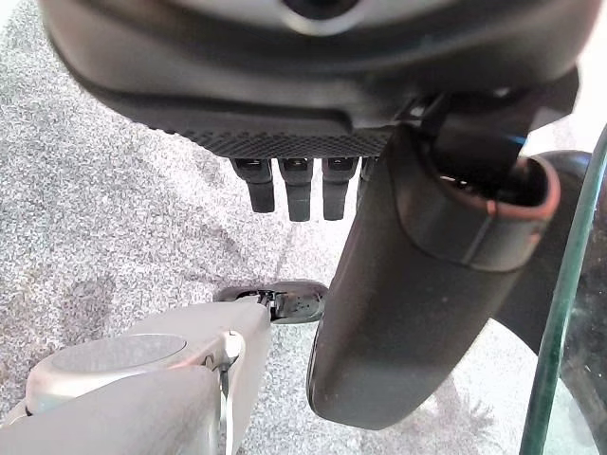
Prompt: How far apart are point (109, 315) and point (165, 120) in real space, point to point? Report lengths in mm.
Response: 464 millimetres.

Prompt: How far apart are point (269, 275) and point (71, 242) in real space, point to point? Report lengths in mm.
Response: 290 millimetres.

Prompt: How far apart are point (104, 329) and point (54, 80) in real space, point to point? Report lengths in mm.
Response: 395 millimetres.

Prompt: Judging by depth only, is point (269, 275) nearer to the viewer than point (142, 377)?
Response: No.

